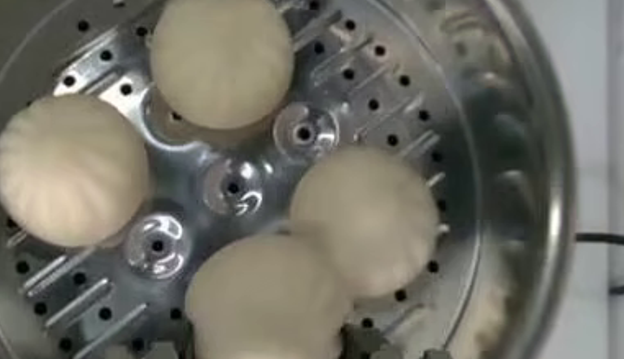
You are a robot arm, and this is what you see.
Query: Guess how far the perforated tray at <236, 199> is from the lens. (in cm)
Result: around 29.1 centimetres
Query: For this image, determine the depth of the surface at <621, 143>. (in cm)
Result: around 51.3 centimetres
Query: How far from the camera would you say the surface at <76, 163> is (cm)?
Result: around 24.9 centimetres
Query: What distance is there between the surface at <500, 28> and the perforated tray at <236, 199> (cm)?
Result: around 15.1 centimetres
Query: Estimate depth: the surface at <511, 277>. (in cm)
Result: around 24.6 centimetres
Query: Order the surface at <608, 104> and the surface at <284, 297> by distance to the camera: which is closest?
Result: the surface at <284, 297>
